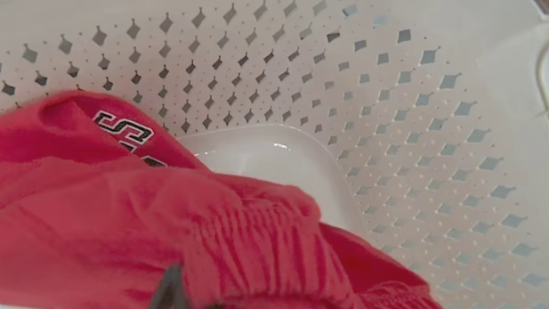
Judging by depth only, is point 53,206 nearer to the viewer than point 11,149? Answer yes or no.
yes
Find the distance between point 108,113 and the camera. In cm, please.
From where the picture was taken, point 108,113 is about 16.4 cm away.
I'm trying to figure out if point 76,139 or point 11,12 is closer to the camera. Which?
When point 76,139 and point 11,12 are compared by distance to the camera, the closer is point 11,12.
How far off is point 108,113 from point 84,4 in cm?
Point 84,4 and point 108,113 sit about 4.3 cm from each other.
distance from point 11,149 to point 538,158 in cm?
Taking depth into account, point 11,149 and point 538,158 are 17.2 cm apart.
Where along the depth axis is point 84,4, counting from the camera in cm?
Seen from the camera, point 84,4 lies at a depth of 13.5 cm.
